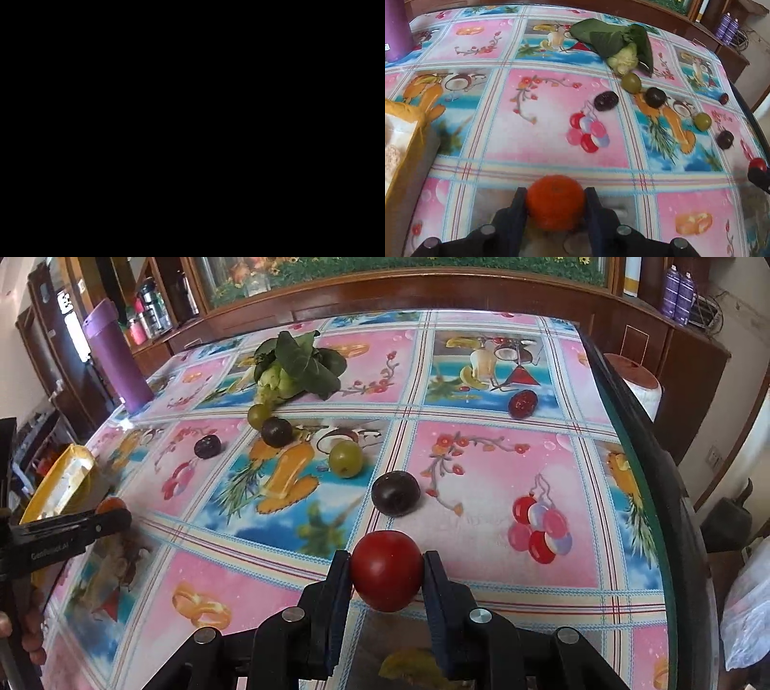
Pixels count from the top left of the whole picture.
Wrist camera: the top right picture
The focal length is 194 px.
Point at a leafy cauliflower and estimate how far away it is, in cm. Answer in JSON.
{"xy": [626, 50], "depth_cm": 21.5}
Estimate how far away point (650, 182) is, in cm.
15.2
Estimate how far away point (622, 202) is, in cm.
14.0
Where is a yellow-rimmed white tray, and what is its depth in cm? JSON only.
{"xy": [409, 111], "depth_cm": 12.0}
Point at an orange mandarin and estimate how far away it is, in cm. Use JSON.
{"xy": [554, 202], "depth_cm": 9.6}
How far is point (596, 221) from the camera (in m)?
0.080
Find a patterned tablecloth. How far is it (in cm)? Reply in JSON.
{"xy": [526, 121], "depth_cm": 17.5}
